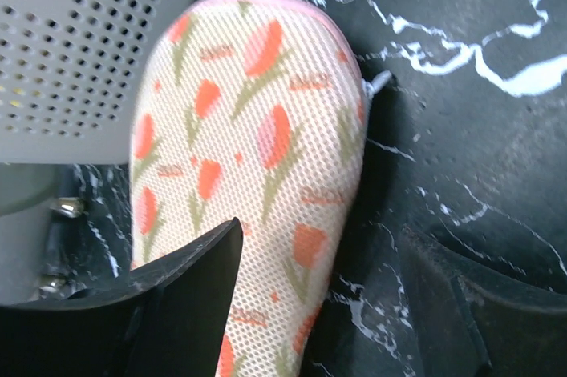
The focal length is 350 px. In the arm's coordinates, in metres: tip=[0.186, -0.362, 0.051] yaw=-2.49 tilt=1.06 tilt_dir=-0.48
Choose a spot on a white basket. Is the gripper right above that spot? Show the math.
White basket: pixel (72, 40)
Where the gripper would land: (326, 230)
Gap right in the image ≈ -0.174 m
Gap up in the image ≈ 0.118 m
Image right, in the arm's axes = (cos(yaw), sin(yaw)) = (cos(-2.49), sin(-2.49)) = (-0.795, -0.606)
Image up, in the arm's axes = (-sin(yaw), cos(yaw)) = (0.606, -0.795)
Move = gap right * image right + gap up * image up = -0.174 * (-0.795, -0.606) + 0.118 * (0.606, -0.795) = (0.210, 0.012) m
New position = tip + move = (0.186, -0.362) + (0.210, 0.012) = (0.396, -0.350) m
Distance to move = sqrt(0.210^2 + 0.012^2) = 0.210 m
Lined up (within 0.02 m)? 0.210 >= 0.02, so no
